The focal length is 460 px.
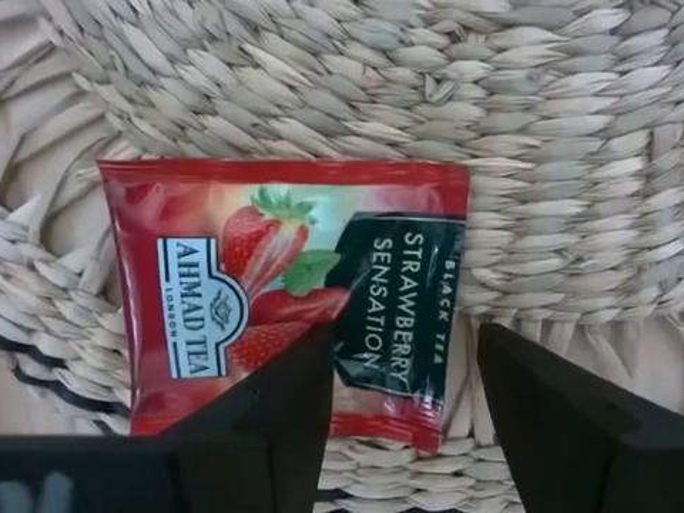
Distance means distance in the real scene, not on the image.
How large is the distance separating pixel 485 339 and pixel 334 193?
0.04 m

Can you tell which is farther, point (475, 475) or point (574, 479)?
point (475, 475)

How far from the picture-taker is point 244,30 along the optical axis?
0.306 feet

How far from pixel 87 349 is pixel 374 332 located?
2.59 inches

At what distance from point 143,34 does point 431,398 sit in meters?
0.10

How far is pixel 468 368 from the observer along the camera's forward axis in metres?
0.10

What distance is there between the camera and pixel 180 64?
9.6 cm

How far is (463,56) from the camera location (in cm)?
8.9

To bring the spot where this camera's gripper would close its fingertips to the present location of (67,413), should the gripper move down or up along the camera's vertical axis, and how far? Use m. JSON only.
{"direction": "down", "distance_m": 0.018}

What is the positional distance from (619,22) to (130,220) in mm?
103

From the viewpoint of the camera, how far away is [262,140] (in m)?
0.09

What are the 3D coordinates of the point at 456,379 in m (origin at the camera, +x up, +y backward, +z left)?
(-0.027, -0.101, -0.025)

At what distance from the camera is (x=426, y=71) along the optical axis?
0.295 ft

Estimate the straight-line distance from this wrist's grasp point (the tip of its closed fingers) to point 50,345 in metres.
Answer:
0.08

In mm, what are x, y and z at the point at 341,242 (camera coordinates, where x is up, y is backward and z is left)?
(3, -92, 0)

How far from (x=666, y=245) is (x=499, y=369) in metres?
0.04

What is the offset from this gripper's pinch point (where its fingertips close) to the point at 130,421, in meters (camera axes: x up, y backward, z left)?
(-0.019, -0.001, 0.065)

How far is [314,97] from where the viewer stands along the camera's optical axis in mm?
93

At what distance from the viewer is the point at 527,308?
96 mm

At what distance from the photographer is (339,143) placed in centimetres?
9.3

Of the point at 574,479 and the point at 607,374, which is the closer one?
the point at 574,479

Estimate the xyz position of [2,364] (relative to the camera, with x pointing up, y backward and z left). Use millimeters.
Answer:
(-26, -116, 82)

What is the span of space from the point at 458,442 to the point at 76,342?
0.293ft

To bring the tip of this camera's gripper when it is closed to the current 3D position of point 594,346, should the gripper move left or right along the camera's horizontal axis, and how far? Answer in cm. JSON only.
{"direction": "right", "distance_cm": 3.8}
